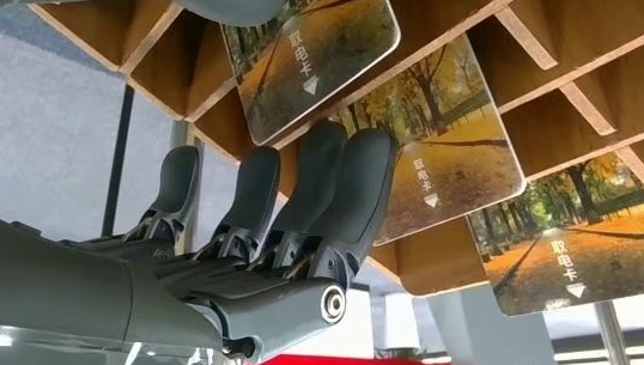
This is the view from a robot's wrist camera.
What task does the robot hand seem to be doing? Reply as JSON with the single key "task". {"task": "reaching for a card in a wooden rack"}
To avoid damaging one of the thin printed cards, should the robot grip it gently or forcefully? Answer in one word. Gently
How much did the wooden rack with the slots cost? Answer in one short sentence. The photo doesn't show what the rack cost, so I can't tell.
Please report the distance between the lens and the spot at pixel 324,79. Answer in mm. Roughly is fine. 138 mm
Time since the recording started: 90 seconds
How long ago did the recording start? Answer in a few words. 90 seconds ago
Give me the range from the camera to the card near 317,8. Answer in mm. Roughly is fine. 137 mm
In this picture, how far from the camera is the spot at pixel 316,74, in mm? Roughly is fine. 140 mm
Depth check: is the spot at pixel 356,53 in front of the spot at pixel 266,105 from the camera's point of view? yes
